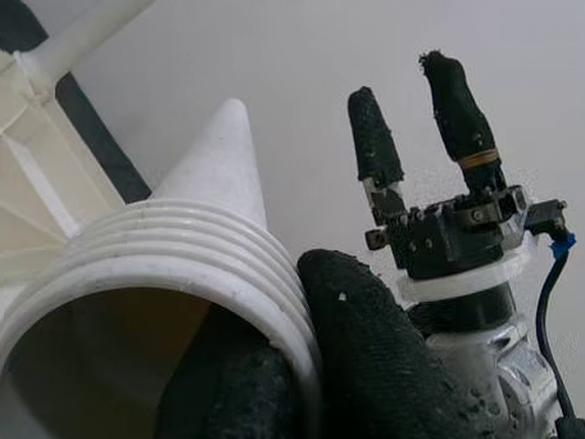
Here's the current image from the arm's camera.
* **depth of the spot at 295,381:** 64 millimetres.
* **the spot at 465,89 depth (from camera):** 270 millimetres.
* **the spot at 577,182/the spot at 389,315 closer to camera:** The spot at 389,315.
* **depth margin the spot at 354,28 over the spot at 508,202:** 517 millimetres.
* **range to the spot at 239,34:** 766 millimetres.
